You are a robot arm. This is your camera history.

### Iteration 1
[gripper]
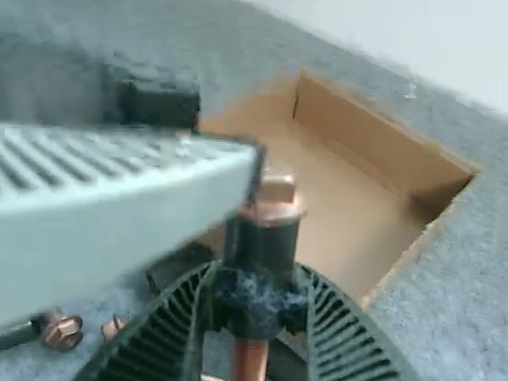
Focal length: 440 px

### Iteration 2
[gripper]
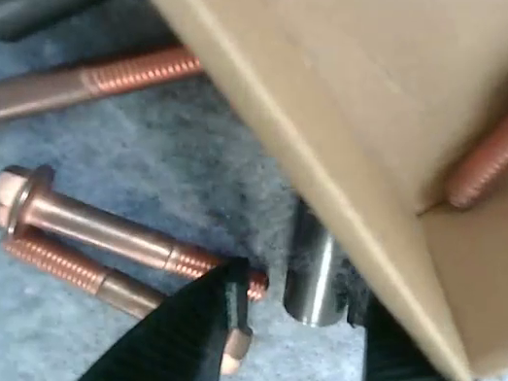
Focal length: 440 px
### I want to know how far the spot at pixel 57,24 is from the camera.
Approx. 0.099 metres

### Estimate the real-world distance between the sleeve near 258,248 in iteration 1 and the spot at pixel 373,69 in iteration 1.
Approx. 0.400 metres

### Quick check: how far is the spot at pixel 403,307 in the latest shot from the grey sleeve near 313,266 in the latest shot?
Approx. 0.049 metres

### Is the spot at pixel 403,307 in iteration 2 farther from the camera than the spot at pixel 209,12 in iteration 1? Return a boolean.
False

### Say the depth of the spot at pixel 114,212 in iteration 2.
Approx. 0.120 metres

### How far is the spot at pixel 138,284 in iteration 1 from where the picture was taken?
Approx. 0.259 metres

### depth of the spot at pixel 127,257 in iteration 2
Approx. 0.126 metres

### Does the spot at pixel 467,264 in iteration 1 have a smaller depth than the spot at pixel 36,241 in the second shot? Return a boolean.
False

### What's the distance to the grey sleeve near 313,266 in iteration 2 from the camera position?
Approx. 0.113 metres

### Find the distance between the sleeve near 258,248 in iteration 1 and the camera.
Approx. 0.105 metres

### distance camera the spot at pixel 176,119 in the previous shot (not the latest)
Approx. 0.104 metres

